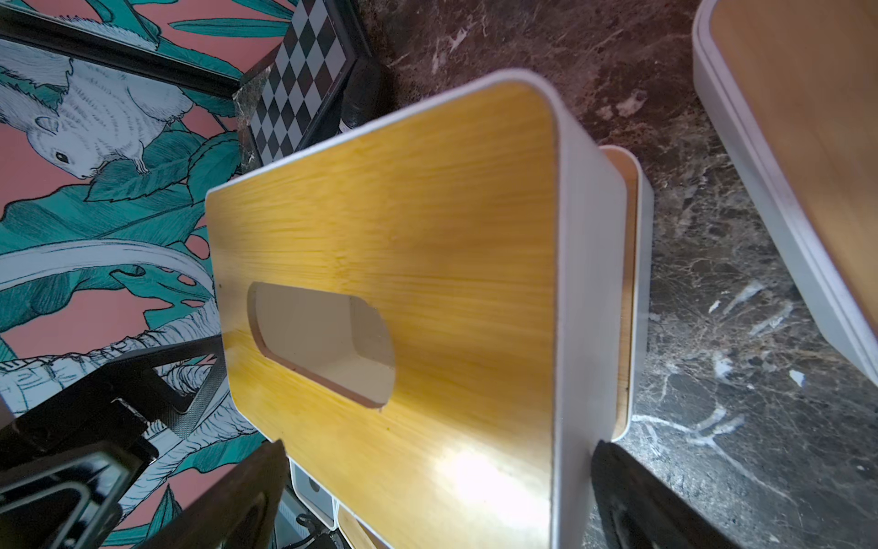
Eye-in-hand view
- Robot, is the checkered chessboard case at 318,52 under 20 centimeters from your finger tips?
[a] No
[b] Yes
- [a]
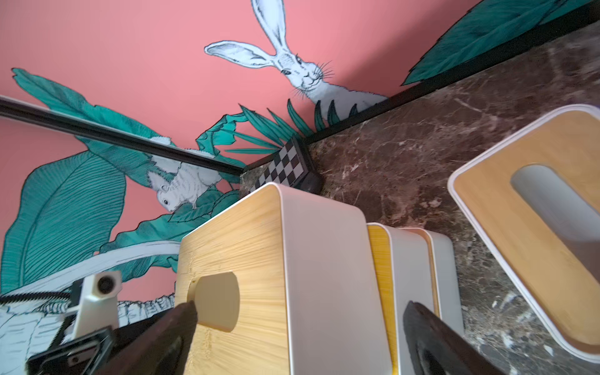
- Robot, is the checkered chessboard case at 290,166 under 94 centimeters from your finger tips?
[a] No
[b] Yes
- [b]
